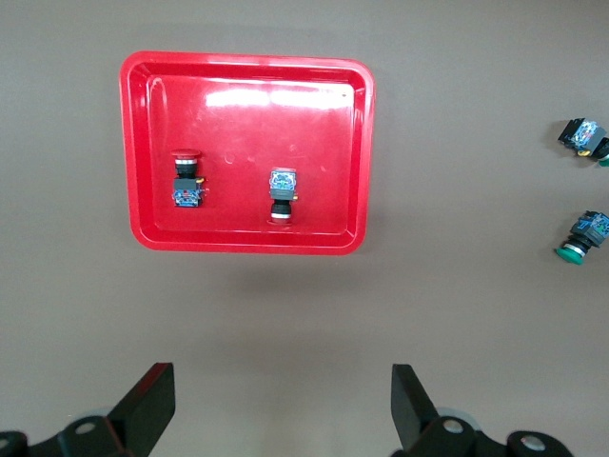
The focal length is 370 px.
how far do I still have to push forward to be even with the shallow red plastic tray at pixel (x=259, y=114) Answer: about 36.6 cm
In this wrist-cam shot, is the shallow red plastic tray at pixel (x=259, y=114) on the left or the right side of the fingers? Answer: left
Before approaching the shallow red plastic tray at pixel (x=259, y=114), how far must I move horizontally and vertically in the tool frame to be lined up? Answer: left: 5.7 cm, up: 19.5 cm
